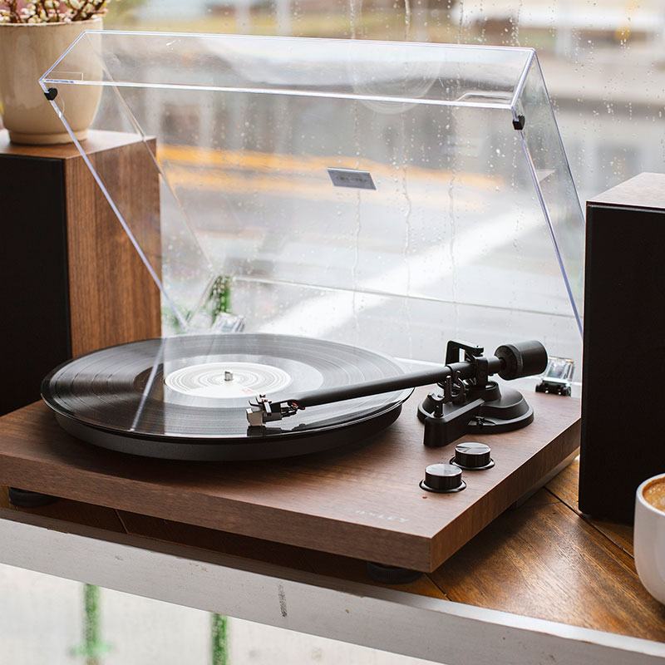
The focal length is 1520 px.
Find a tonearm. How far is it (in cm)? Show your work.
Position in the image: (444, 406)
Edge pixels: (247, 413), (544, 368)
Size in pixels = √((544 − 247)² + (413 − 368)²) = 300 px
True size ≈ 24.6 cm
Depth = focal length × true size / size in pixels = 1520 × 24.6 / 300 = 124.6 cm
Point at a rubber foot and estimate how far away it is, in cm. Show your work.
Position in the image: (391, 573)
Edge pixels: (367, 570), (420, 577)
Size in pixels = √((420 − 367)² + (577 − 570)²) = 53 px
True size ≈ 3.9 cm
Depth = focal length × true size / size in pixels = 1520 × 3.9 / 53 = 111.8 cm
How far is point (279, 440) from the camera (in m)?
1.162
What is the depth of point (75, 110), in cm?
146.5
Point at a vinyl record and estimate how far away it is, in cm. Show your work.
Position in the image: (219, 396)
Edge pixels: (44, 398), (411, 391)
Size in pixels = √((411 − 44)² + (398 − 391)²) = 367 px
True size ≈ 30.6 cm
Depth = focal length × true size / size in pixels = 1520 × 30.6 / 367 = 126.7 cm
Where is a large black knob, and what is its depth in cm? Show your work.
Position in the image: (443, 478)
Edge pixels: (421, 480), (465, 483)
Size in pixels = √((465 − 421)² + (483 − 480)²) = 44 px
True size ≈ 3.3 cm
Depth = focal length × true size / size in pixels = 1520 × 3.3 / 44 = 114.0 cm
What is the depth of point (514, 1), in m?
1.509
